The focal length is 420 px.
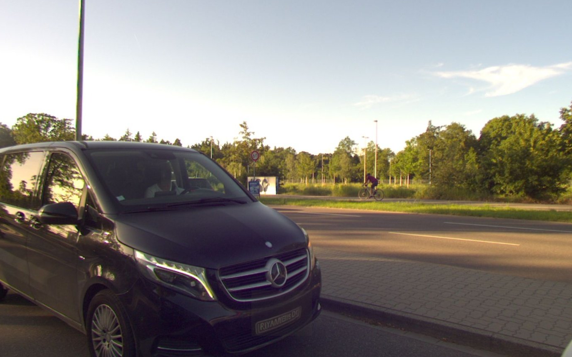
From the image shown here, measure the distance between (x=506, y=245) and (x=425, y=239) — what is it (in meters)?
1.62

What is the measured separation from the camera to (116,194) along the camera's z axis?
10.8 ft

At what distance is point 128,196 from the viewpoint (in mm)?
3389

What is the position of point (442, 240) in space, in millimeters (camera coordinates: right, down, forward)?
(3457, 1331, 9222)

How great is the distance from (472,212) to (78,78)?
14.6 m

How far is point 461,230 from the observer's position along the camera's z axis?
11153 mm

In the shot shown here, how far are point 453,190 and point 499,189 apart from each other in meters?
2.76

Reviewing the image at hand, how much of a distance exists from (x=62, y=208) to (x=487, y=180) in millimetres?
24847

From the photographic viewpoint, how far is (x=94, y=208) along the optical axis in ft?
13.2

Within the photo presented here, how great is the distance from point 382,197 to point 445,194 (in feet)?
13.2

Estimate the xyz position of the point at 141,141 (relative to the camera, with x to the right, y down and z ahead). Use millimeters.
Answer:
(-1466, -363, 4207)

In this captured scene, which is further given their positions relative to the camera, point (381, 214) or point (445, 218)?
point (381, 214)

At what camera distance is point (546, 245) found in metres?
8.57

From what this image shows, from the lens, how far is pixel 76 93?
11.9 metres

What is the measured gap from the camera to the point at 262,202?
4.18m

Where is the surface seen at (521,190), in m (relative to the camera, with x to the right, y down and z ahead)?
(12.48, 0.65, 22.12)

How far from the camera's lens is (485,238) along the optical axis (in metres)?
9.41

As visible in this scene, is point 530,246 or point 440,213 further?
point 440,213

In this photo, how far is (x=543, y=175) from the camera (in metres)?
22.9

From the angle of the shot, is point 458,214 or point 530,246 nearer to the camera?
point 530,246

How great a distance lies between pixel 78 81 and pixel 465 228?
11.6 metres

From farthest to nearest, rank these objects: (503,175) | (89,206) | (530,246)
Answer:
(503,175) → (530,246) → (89,206)

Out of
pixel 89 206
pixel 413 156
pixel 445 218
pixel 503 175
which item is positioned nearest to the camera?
pixel 89 206
